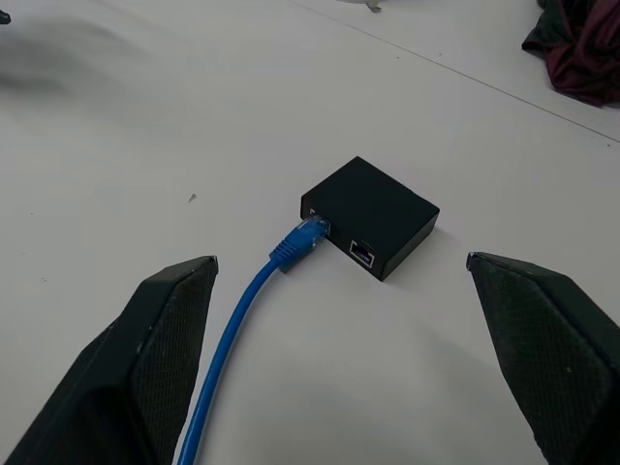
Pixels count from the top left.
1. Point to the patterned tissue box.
I don't see a patterned tissue box.
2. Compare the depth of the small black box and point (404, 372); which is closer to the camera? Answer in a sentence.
In this photo, of the small black box and point (404, 372), the one closer to the camera is point (404, 372).
